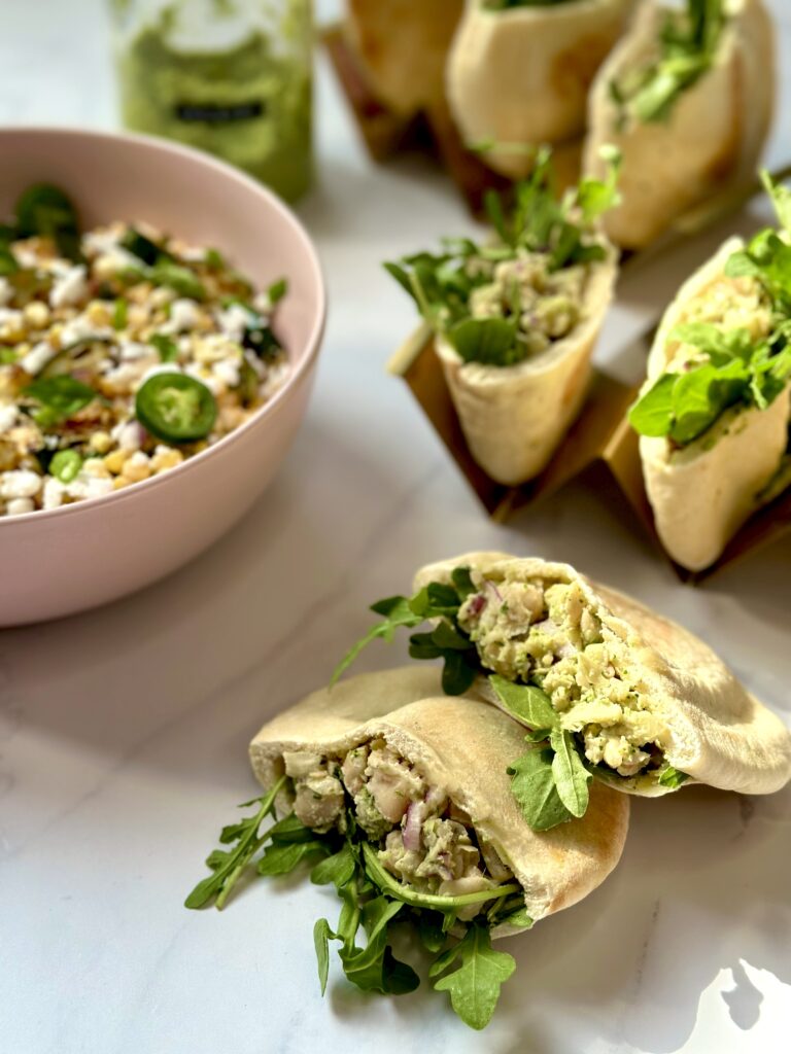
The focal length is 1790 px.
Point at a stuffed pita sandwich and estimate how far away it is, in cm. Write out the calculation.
Location: (414, 831)
Endpoints: (250, 745), (566, 907)
Size in pixels = sqrt((566 - 250)^2 + (907 - 745)^2) = 355 px
True size: about 13.1 cm
Depth = focal length * true size / size in pixels = 1790 * 13.1 / 355 = 66.1 cm
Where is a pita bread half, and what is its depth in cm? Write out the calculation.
Location: (458, 771)
Endpoints: (310, 695), (614, 866)
Size in pixels = sqrt((614 - 310)^2 + (866 - 695)^2) = 349 px
True size: about 12.9 cm
Depth = focal length * true size / size in pixels = 1790 * 12.9 / 349 = 66.2 cm
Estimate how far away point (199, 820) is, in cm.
71.6
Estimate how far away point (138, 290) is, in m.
0.859
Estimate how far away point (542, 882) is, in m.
0.640
